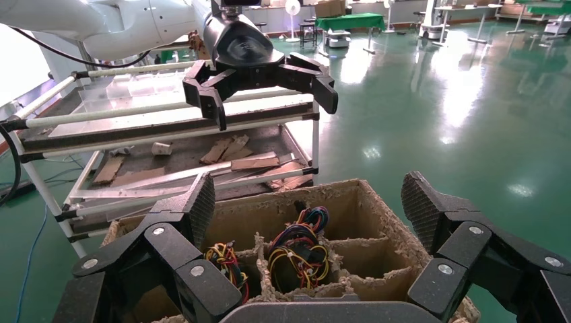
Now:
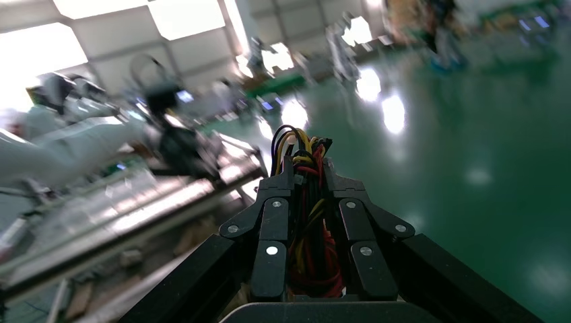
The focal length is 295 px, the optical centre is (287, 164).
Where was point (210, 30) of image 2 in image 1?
out of view
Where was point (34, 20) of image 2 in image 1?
out of view
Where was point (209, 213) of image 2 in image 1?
[245, 132]
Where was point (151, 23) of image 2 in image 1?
out of view
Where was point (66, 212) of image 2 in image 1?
[113, 86]
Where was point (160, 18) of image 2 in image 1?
out of view
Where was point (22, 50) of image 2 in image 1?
out of view
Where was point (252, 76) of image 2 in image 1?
[328, 1]
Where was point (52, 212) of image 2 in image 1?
[101, 81]
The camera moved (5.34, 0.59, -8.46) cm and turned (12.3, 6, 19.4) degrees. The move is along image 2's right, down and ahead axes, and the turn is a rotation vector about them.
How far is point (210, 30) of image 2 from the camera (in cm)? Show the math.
Match in image 1: out of view, so can't triangulate
Depth ≈ 658.2 cm
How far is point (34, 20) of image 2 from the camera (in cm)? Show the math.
Match in image 1: out of view, so can't triangulate
Depth ≈ 533.9 cm
